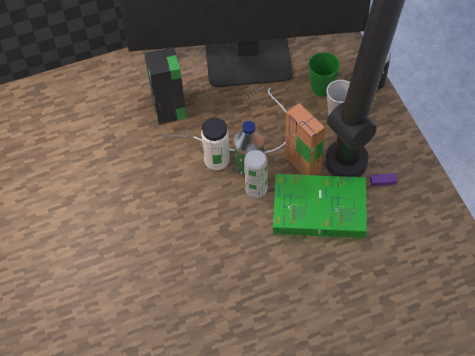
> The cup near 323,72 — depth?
2.26 metres.
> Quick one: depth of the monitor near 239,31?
2.23 metres.
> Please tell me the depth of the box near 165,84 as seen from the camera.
2.10 metres.
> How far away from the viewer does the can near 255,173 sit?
2.00 metres.
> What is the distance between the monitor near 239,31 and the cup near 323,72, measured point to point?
0.24 metres.
